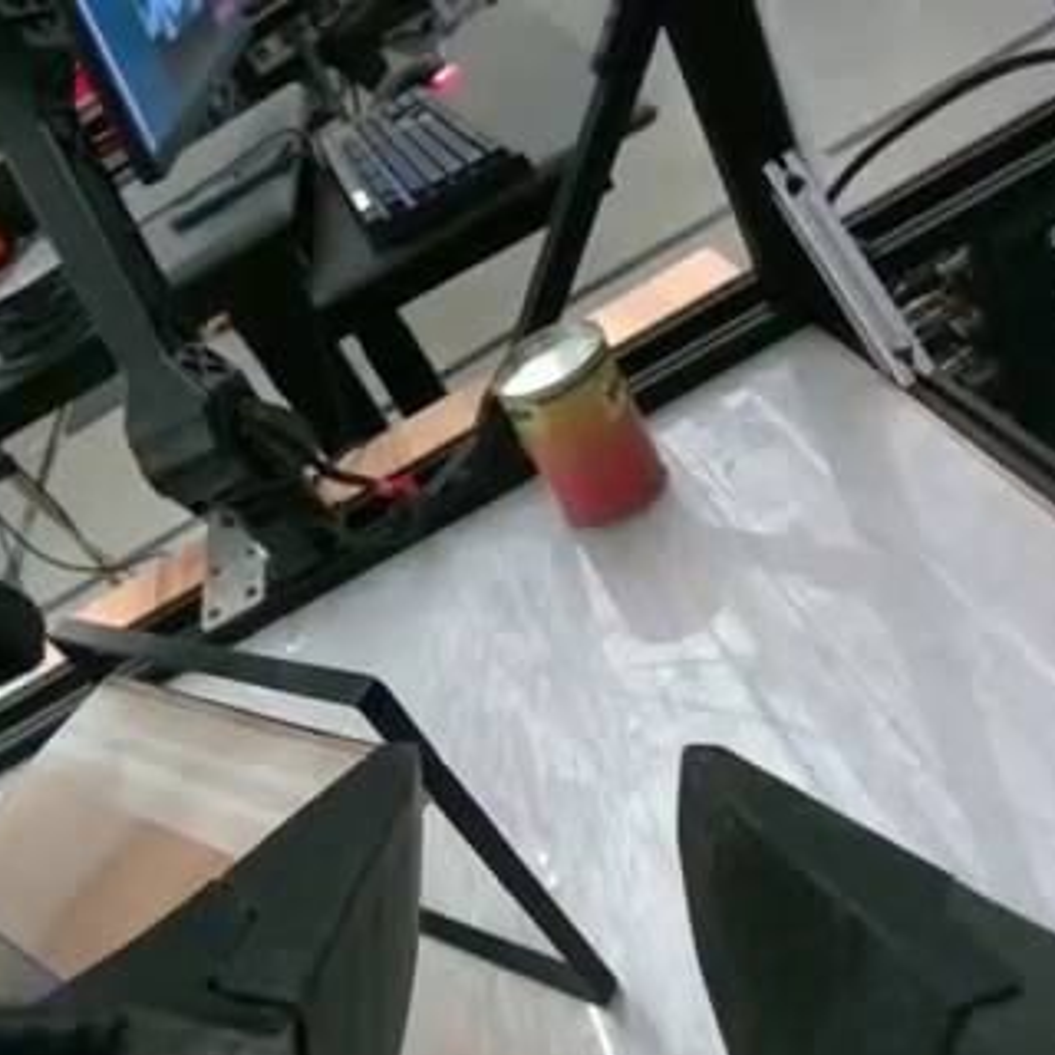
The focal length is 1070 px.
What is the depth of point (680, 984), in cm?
39.1
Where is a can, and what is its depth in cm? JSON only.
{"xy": [558, 384], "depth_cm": 56.5}
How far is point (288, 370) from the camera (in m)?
1.056
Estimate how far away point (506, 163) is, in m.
0.933
